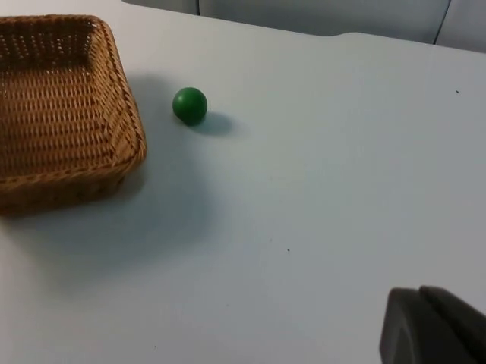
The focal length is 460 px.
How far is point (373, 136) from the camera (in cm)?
57.7
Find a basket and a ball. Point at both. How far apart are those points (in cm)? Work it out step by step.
Basket: pixel (61, 114), depth ~ 57.6 cm
Ball: pixel (188, 105), depth ~ 56.1 cm
Offset across the image ~ 15.8 cm
Depth offset = 57.6 - 56.1 = 1.5 cm
Distance = sqrt(offset across the image**2 + depth offset**2) = sqrt(15.8**2 + 1.5**2) = 15.9 cm
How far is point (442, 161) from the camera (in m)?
0.550
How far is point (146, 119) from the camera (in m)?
0.591
